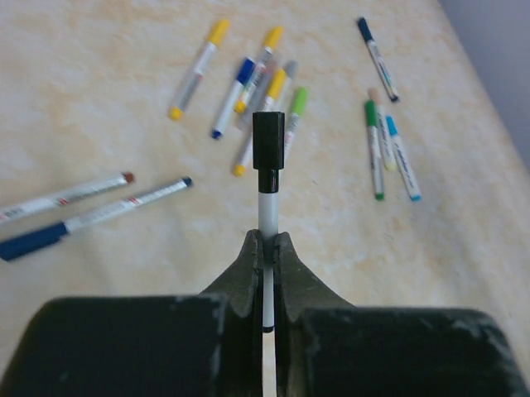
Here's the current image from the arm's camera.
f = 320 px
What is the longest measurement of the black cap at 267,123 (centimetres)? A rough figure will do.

About 3 cm.

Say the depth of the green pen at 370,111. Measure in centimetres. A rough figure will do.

About 43 cm.

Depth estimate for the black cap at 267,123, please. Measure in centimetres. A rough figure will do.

About 13 cm.

